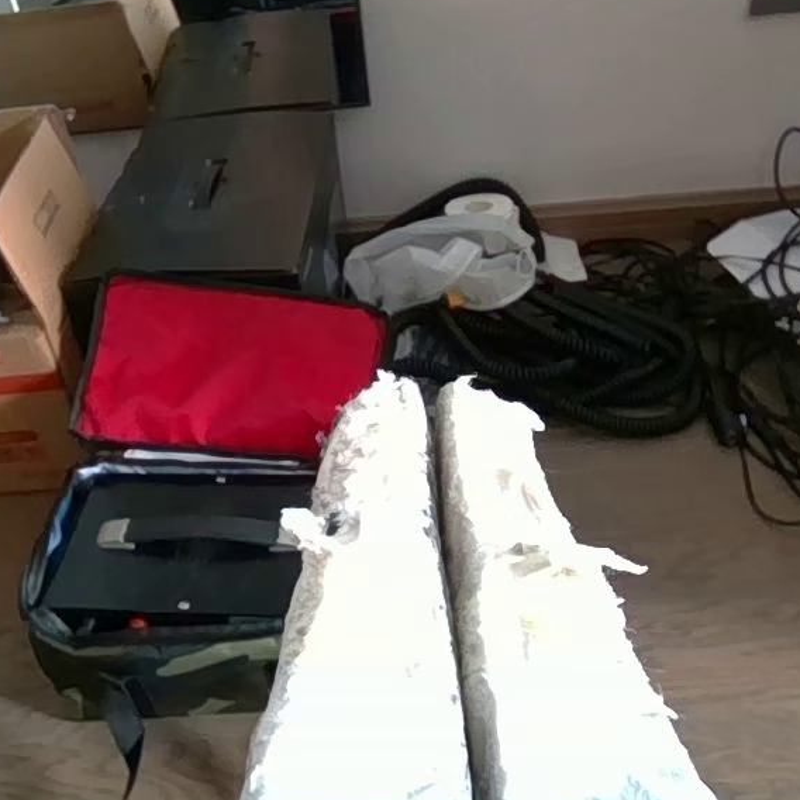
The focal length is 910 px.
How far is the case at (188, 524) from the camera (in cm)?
86.8
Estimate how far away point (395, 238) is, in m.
1.163
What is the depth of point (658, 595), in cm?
88.6
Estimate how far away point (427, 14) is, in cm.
111.9
